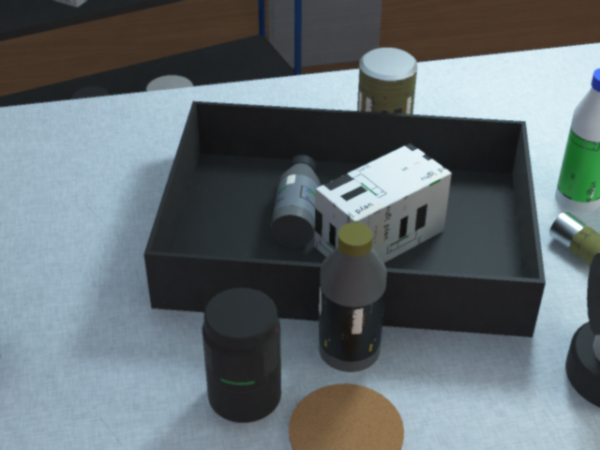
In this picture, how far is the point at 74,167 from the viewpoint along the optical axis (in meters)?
1.167

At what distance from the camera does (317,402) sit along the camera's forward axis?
90.2 cm

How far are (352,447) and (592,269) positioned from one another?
26.5 centimetres

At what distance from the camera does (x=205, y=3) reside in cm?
296.2

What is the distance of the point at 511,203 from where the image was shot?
43.91 inches

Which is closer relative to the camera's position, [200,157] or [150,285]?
[150,285]

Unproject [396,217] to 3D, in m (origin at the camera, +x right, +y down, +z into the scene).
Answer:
(0.098, -0.007, 1.009)

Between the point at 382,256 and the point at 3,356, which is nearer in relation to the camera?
the point at 3,356

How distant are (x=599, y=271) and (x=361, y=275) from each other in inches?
8.12

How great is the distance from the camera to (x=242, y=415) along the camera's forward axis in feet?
2.871

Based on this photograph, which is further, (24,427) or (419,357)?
(419,357)

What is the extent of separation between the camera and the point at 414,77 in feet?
3.653

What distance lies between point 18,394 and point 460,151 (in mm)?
557

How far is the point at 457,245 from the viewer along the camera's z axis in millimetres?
1063

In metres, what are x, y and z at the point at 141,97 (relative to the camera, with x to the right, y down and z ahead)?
(-0.205, -0.164, 1.276)

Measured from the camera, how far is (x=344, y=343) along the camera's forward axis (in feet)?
2.981

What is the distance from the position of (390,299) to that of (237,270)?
15.0 cm

